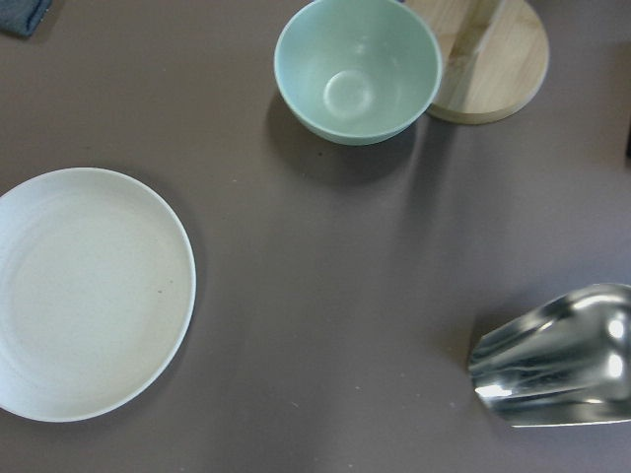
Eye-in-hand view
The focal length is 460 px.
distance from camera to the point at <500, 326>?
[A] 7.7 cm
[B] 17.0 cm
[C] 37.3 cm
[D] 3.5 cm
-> [C] 37.3 cm
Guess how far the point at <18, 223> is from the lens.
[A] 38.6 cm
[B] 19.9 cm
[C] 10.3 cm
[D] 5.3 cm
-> [A] 38.6 cm
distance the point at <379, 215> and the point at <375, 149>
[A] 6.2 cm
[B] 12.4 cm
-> [A] 6.2 cm
